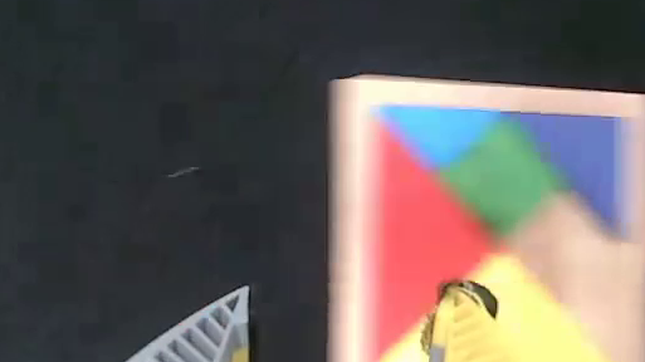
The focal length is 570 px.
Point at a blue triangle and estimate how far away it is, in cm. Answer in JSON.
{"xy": [438, 133], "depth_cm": 20.9}
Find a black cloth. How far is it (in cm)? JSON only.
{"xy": [82, 62], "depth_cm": 20.7}
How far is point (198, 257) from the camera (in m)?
0.209
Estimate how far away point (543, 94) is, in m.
0.211
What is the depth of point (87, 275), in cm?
20.7
